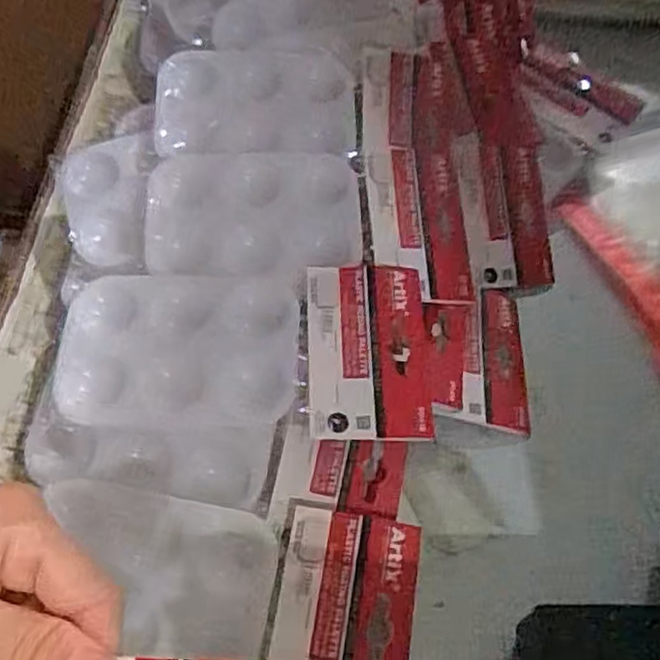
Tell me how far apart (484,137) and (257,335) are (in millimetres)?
217

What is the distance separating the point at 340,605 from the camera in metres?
0.317

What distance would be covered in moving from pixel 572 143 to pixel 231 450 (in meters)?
0.344

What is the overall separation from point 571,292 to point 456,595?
22.3 centimetres

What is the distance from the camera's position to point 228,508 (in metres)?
0.335

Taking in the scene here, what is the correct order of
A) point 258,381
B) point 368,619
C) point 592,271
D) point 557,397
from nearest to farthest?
point 368,619, point 258,381, point 557,397, point 592,271

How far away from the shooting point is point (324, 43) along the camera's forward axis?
0.450 m

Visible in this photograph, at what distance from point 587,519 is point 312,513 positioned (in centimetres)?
15.4

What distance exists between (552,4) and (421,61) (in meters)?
0.243

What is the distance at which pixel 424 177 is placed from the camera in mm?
417

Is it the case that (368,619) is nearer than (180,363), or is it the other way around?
(368,619)

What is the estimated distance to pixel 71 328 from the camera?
0.358 m

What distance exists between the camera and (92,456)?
0.337m

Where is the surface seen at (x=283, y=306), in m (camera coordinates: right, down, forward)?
(-0.025, -0.013, 0.366)

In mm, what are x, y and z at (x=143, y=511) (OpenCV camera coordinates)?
(-92, 90, 331)

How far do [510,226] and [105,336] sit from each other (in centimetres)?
27.2

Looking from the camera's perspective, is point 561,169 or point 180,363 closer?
point 180,363

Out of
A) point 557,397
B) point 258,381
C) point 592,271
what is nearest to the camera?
point 258,381

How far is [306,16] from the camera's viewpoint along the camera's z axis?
18.42 inches

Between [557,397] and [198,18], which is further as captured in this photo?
[198,18]

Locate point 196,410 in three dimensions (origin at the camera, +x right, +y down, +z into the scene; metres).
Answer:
(-0.068, 0.041, 0.343)

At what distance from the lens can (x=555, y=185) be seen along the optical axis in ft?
1.611

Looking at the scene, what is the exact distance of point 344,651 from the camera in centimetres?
30.9
